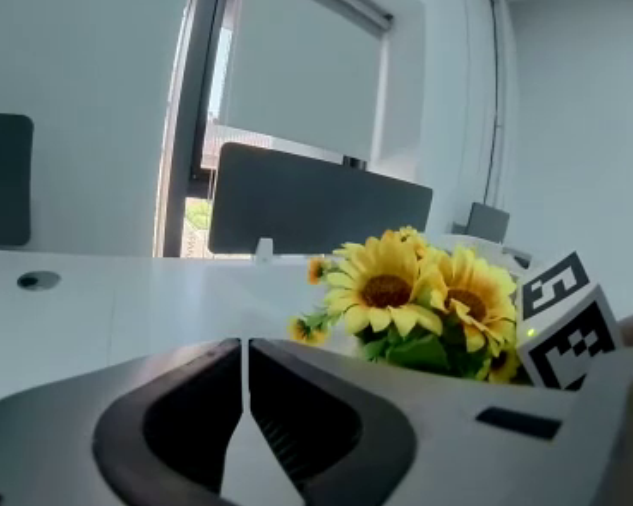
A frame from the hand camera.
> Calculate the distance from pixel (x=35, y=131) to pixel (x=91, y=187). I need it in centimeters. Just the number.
19.4
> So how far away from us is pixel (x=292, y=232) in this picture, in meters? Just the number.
0.601
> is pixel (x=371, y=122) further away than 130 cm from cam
no
